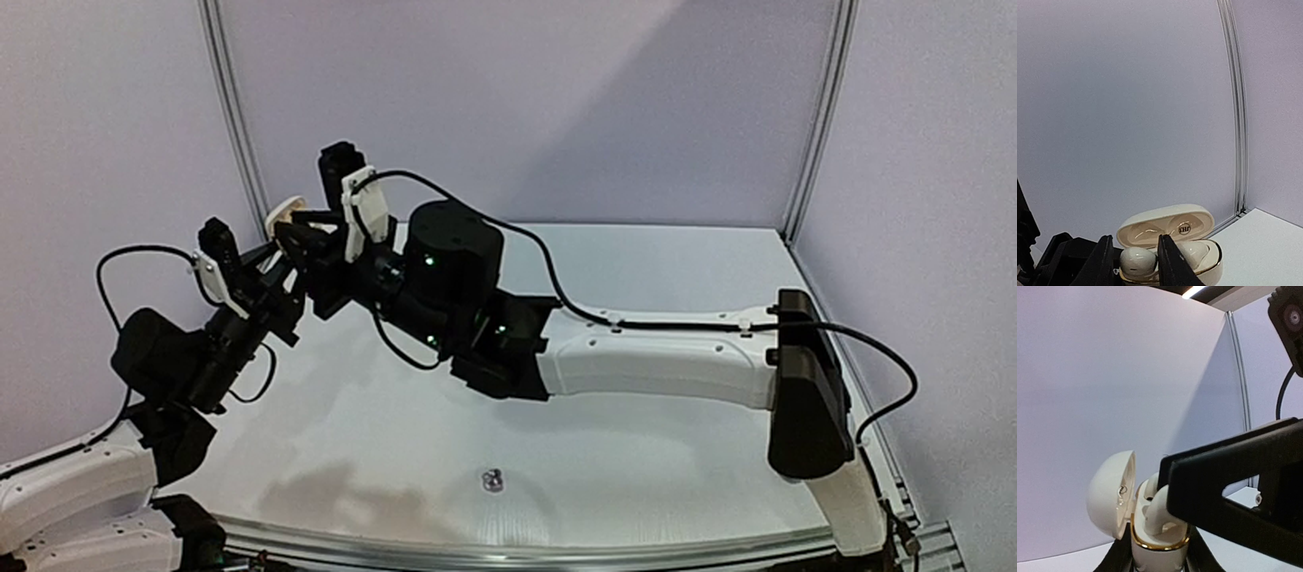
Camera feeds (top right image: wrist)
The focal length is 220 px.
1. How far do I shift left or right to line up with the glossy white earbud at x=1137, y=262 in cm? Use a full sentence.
Measured sideways from the fingers, the position of the glossy white earbud at x=1137, y=262 is 0.1 cm right.
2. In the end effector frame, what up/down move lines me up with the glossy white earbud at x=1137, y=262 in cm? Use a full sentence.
Looking through the wrist camera, the vertical separation between the gripper's forward line and the glossy white earbud at x=1137, y=262 is 0.3 cm down.
